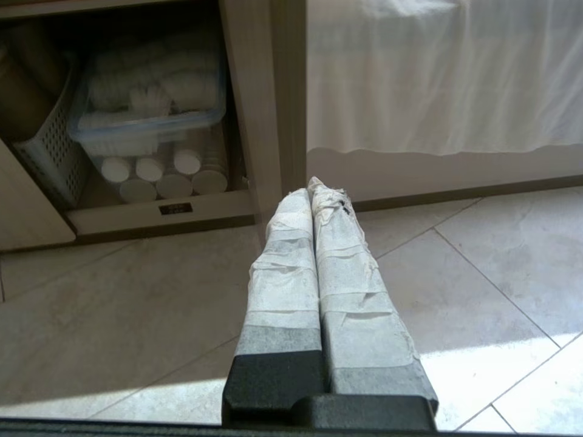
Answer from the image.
1. What depth does the camera see point (x=231, y=146) at? Round it.
Its depth is about 36 in.
2. Which is further into the scene, point (x=79, y=410) or point (x=118, y=24)?
It would be point (x=118, y=24).
3. Pick the nearer of point (x=110, y=349) and point (x=220, y=238).
Point (x=110, y=349) is closer to the camera.
4. how far away is point (x=375, y=228) from the camera in this shot
Round it.
It's roughly 37 in from the lens.
